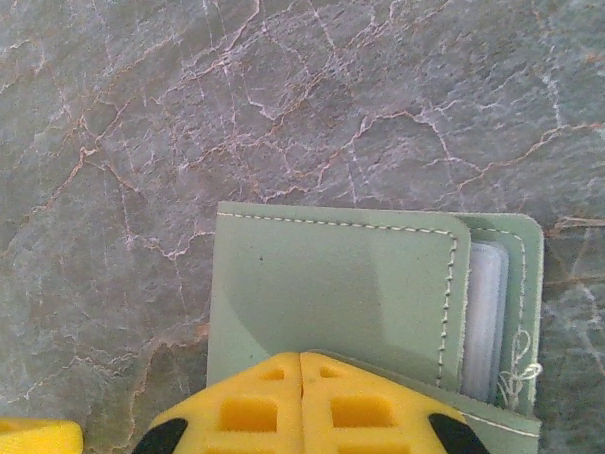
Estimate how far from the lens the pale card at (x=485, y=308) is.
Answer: about 7.2 cm
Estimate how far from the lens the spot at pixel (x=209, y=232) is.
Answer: about 11.1 cm
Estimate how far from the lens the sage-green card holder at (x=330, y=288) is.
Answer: about 8.4 cm
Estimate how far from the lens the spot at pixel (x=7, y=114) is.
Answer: about 17.3 cm
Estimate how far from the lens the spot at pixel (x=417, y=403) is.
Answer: about 6.7 cm
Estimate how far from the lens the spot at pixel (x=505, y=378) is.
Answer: about 7.3 cm
